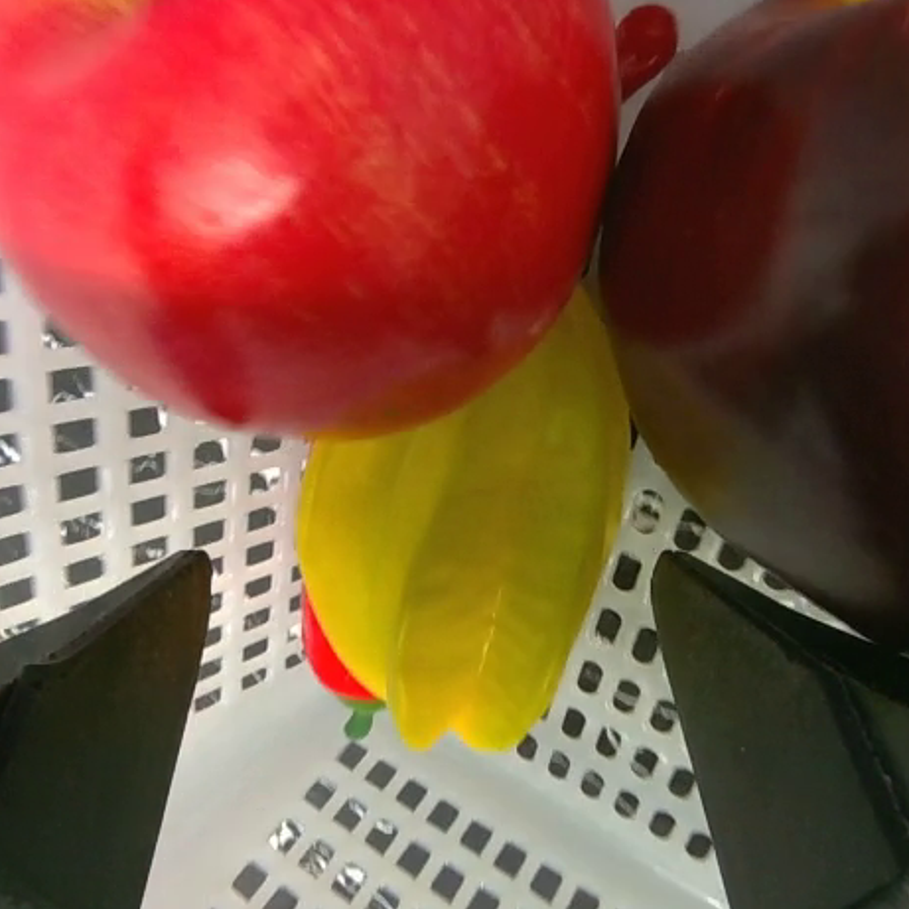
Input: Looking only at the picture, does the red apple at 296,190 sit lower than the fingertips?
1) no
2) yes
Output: 1) no
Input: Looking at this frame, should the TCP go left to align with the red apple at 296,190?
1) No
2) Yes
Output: 2) Yes
